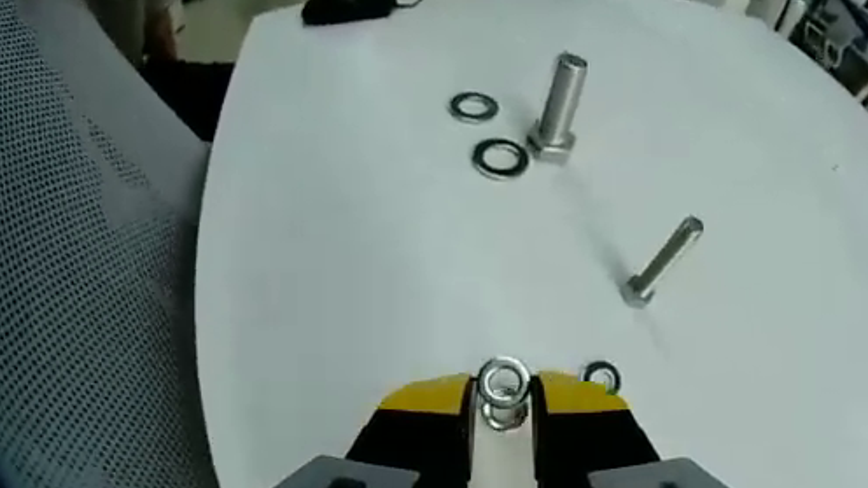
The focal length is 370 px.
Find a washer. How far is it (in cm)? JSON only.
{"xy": [497, 174], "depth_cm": 21.8}
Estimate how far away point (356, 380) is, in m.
0.138
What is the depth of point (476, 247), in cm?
18.7
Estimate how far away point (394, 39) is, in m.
0.328
